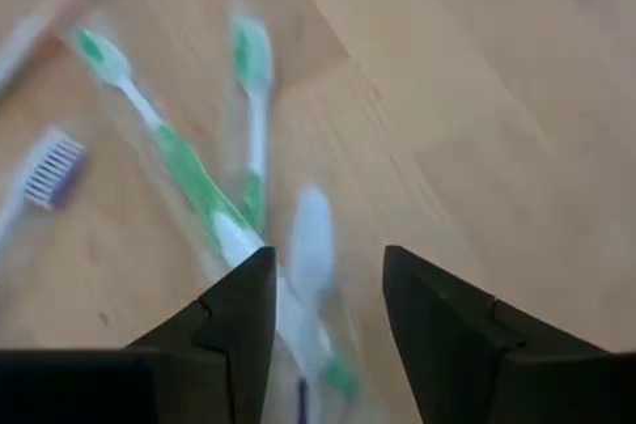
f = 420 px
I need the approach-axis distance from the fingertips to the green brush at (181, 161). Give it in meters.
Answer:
0.068m
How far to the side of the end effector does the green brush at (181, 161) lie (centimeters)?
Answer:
Left by 5.4cm
